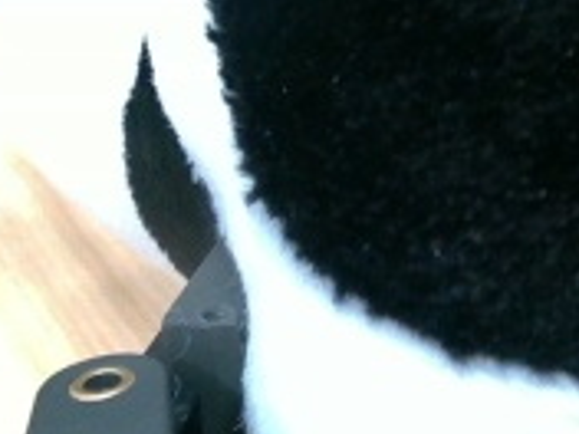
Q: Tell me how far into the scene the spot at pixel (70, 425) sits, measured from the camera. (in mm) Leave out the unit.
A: 67
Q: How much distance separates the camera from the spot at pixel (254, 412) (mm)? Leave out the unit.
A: 75
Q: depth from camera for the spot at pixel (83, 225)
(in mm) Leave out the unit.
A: 324
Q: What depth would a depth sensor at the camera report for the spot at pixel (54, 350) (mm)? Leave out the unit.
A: 278
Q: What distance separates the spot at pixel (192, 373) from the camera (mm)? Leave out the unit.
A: 78
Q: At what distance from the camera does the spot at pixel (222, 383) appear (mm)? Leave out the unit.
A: 78
